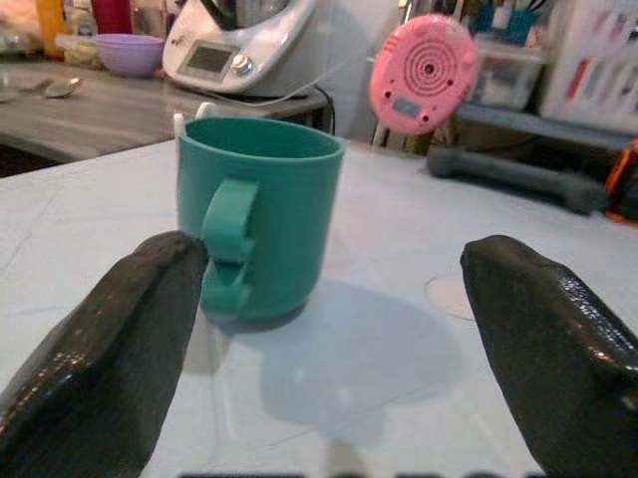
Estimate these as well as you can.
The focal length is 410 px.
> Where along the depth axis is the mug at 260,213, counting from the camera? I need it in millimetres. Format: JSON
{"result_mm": 170}
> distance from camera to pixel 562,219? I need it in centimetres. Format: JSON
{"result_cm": 43.9}
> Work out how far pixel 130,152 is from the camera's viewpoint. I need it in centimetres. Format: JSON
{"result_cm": 45.0}
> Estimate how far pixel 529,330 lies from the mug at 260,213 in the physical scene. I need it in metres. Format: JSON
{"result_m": 0.118}
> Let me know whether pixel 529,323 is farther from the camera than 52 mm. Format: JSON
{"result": true}
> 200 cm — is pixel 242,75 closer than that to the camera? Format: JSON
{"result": true}
